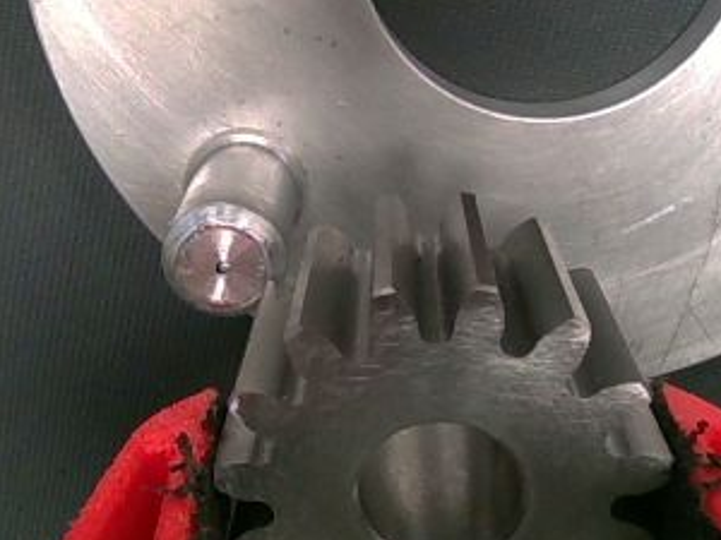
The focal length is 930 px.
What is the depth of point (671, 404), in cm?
8.5
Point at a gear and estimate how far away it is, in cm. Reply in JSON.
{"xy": [433, 334], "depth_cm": 7.8}
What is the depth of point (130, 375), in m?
0.15
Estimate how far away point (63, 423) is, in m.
0.15
